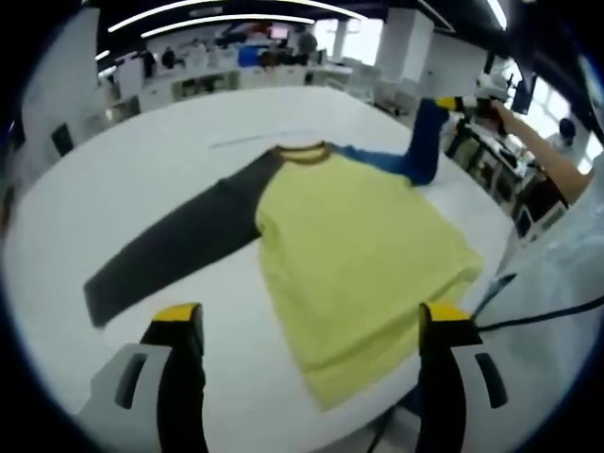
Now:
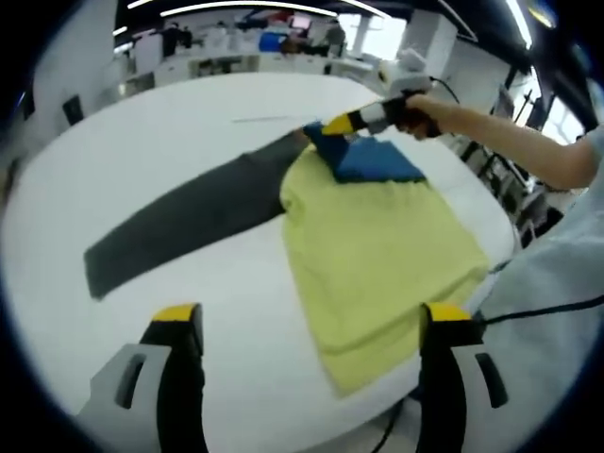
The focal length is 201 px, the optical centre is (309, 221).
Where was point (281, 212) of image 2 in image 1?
[257, 236]
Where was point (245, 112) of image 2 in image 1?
[224, 134]
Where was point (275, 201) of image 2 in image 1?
[252, 224]
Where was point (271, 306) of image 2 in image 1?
[253, 327]
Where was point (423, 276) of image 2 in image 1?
[408, 284]
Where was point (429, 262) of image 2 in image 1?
[415, 269]
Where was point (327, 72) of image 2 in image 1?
[307, 81]
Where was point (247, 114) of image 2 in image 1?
[226, 136]
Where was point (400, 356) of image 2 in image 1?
[388, 367]
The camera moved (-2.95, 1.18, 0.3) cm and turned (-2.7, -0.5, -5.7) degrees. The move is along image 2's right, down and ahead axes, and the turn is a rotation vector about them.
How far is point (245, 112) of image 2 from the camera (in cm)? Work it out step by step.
Same point in image 1: (224, 134)
Lens distortion: too large to triangulate
Depth ≈ 44.3 cm
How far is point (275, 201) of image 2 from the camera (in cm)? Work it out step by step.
Same point in image 1: (252, 224)
Lens distortion: small
Corrected for the turn = (252, 224) rotated by (2.7, 0.5, 5.7) degrees = (254, 209)
Parallax in x = 254 - 275 = -21 px
Pixels from centre = 254 - 309 = -55 px
Depth = (focal length × move right - pixels from centre × move ahead) / parallax = (201 × (-2.95) - (-55) × 0.3) / (-21) = (-592.95 - (-16.5)) / (-21) = -576.45 / (-21) = 27.5 cm
